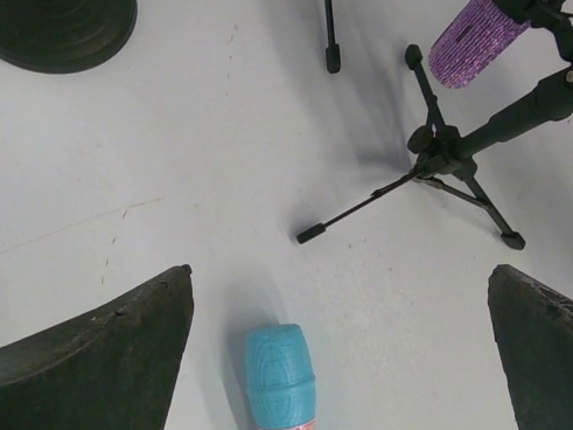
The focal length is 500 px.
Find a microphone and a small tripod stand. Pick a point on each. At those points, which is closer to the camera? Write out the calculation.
Microphone: pixel (278, 359), depth ≈ 31.5 cm
Small tripod stand: pixel (333, 53), depth ≈ 40.3 cm
Comparison: 31.5 < 40.3
Closer: microphone
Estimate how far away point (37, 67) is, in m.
0.33
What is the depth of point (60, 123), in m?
0.34
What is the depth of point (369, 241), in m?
0.40
